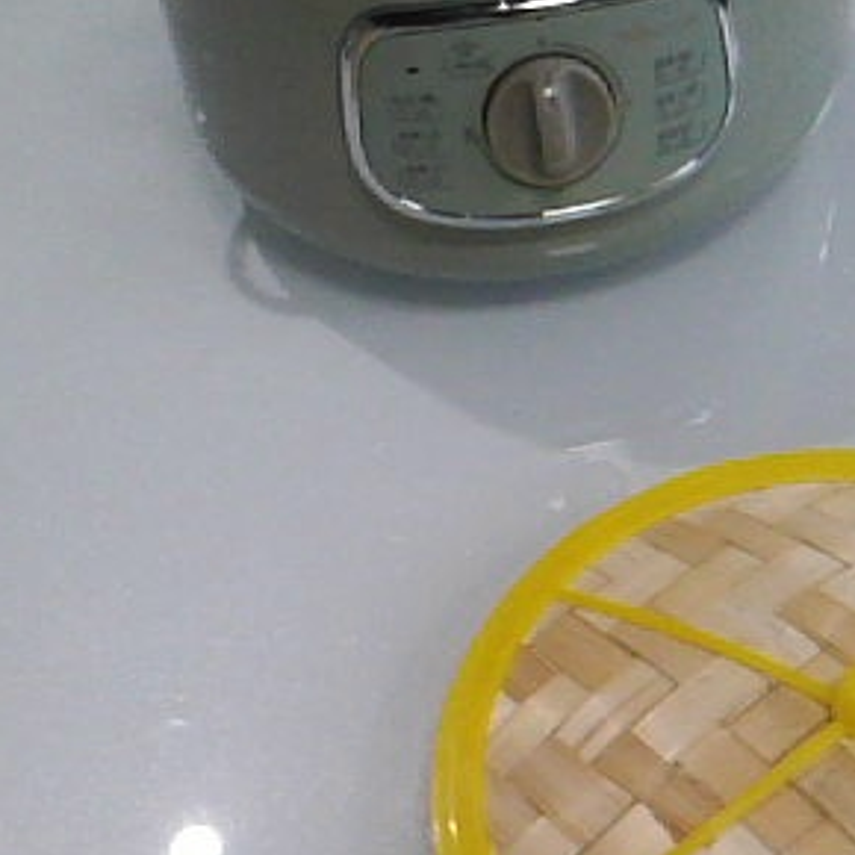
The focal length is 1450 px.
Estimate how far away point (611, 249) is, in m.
0.492
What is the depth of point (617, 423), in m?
0.485
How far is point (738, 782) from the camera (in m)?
0.357
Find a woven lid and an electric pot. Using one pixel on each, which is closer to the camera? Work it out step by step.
Woven lid: at (809, 676), depth ≈ 37.1 cm
Electric pot: at (440, 110), depth ≈ 43.9 cm
Compare the depths: 37.1 < 43.9
Answer: woven lid
